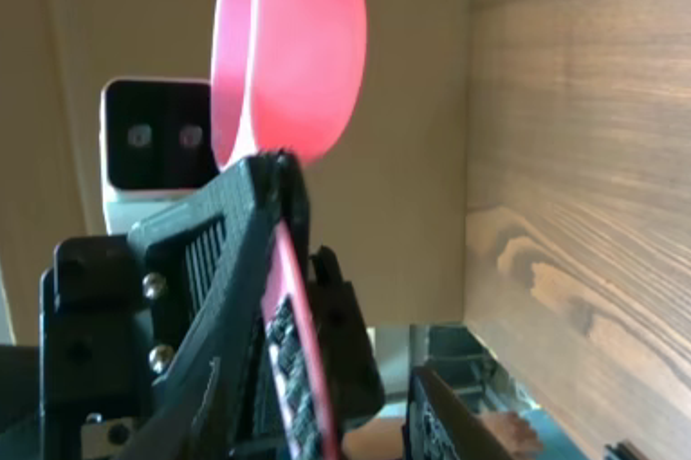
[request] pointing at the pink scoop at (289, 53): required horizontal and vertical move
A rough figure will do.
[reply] left by 1 centimeter, up by 4 centimeters
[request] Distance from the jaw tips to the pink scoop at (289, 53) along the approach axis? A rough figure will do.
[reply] approximately 7 centimeters
